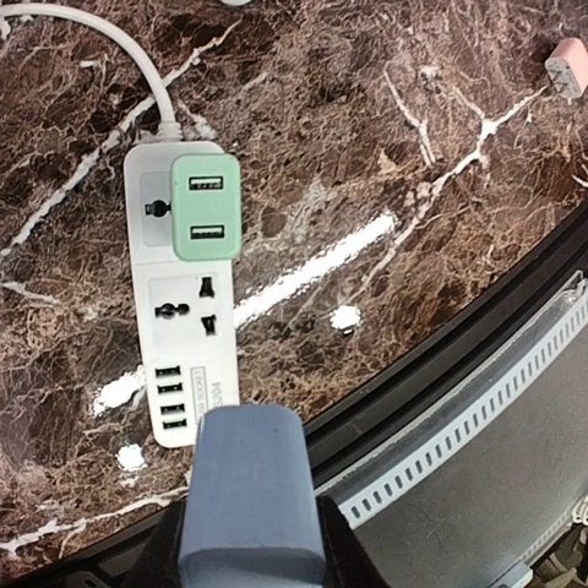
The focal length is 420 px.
Operator: Reading the image from its top edge downward, does the white power strip at pixel column 184, row 299 come before the green plug adapter at pixel column 205, row 178?
Robot: no
Operator: If only the right half of the picture were blacked out, would the green plug adapter at pixel column 205, row 178 be mostly blacked out too?
Robot: no
